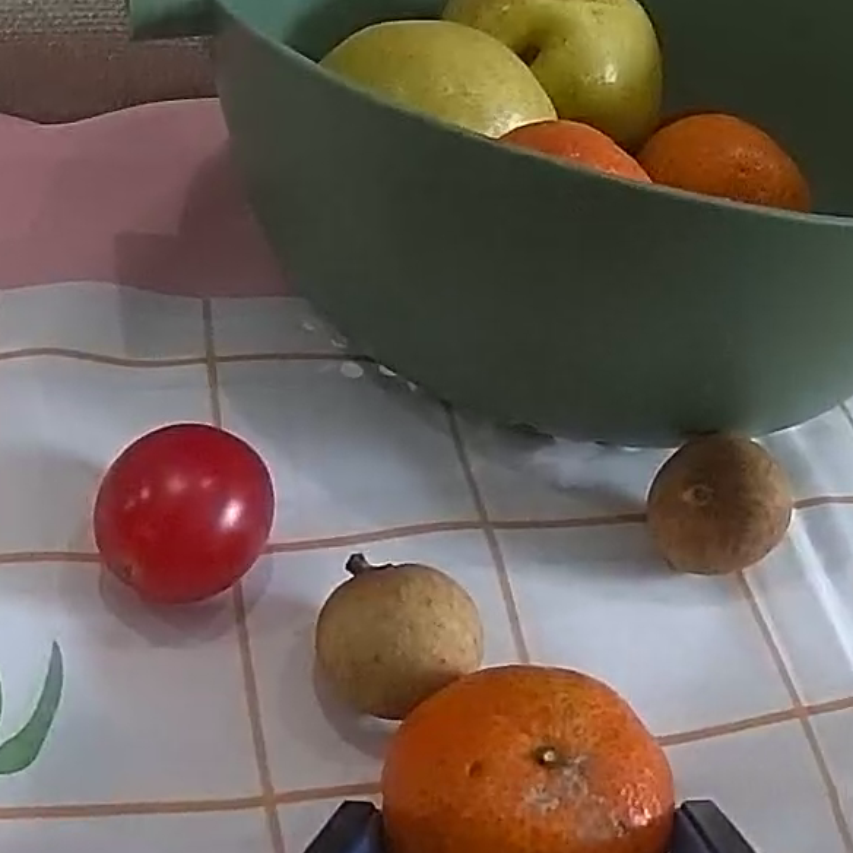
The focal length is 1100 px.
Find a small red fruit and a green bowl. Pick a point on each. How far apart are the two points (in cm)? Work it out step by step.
Small red fruit: at (187, 494), depth ≈ 17.4 cm
Green bowl: at (552, 295), depth ≈ 17.2 cm
Difference in the image plane ≈ 6.8 cm
Depth difference = 17.4 − 17.2 = 0.2 cm
Total distance = √(difference in the image plane² + depth difference²) = √(6.8² + 0.2²) = 6.8 cm
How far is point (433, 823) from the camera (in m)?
0.139
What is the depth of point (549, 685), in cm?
14.9
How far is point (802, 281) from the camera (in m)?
0.166
